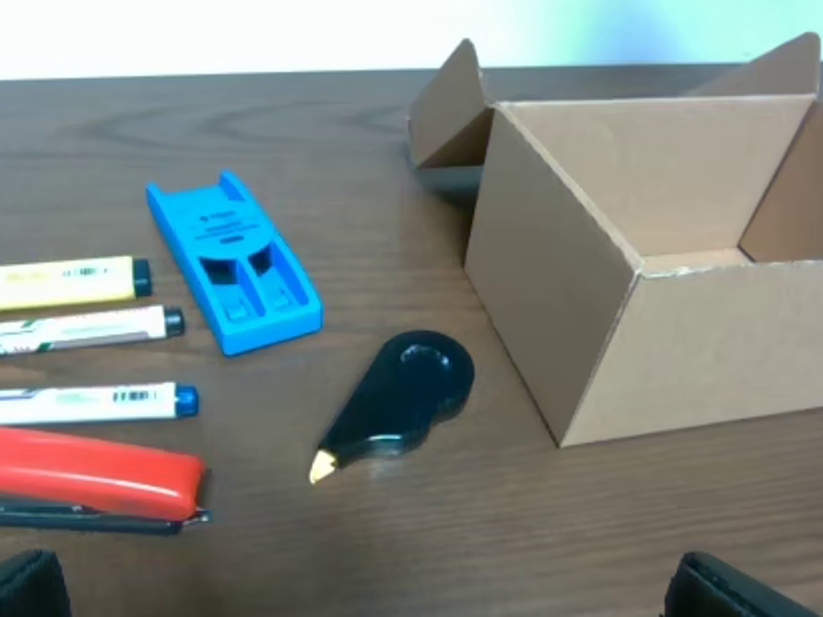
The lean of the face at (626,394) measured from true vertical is 2°.
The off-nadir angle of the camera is 50°.
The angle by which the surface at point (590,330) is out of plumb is 2°.
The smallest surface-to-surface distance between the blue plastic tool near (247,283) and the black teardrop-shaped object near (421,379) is 4 cm.
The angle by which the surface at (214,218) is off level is 3°.
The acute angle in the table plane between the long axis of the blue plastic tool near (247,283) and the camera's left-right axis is 58°.
